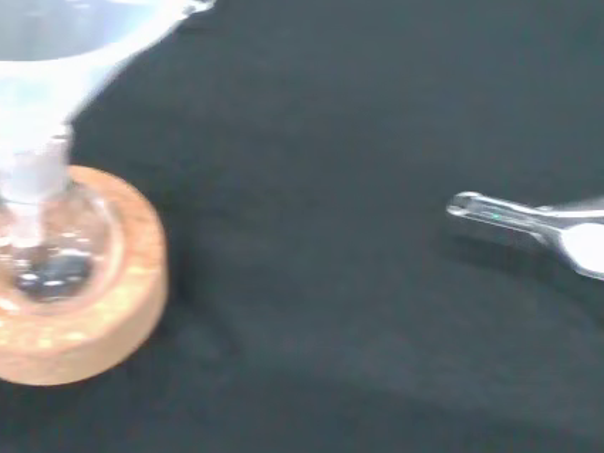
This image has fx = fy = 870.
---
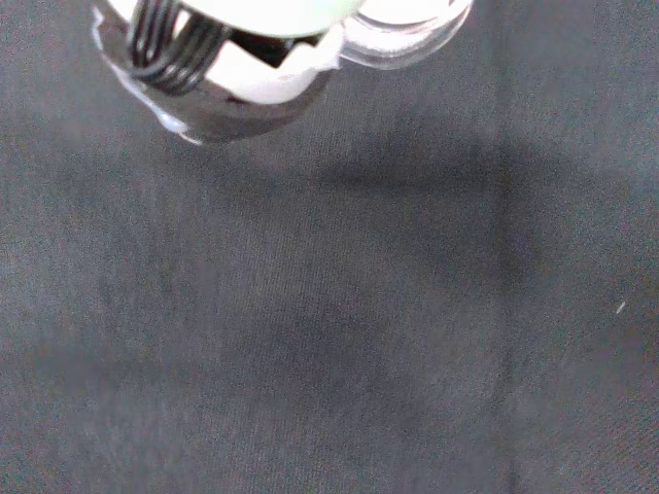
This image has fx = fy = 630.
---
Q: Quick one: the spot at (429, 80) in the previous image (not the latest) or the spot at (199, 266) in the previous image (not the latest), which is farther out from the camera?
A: The spot at (429, 80) in the previous image (not the latest)
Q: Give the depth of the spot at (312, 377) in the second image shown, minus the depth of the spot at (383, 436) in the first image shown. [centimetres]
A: -18.5 centimetres
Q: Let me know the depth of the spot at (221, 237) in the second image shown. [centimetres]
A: About 14.7 centimetres
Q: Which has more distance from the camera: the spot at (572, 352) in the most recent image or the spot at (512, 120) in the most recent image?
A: The spot at (512, 120) in the most recent image
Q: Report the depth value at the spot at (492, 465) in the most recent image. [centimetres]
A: About 12.4 centimetres
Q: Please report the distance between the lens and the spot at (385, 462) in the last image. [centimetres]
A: About 12.4 centimetres
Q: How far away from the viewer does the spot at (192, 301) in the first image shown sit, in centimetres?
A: About 33.9 centimetres
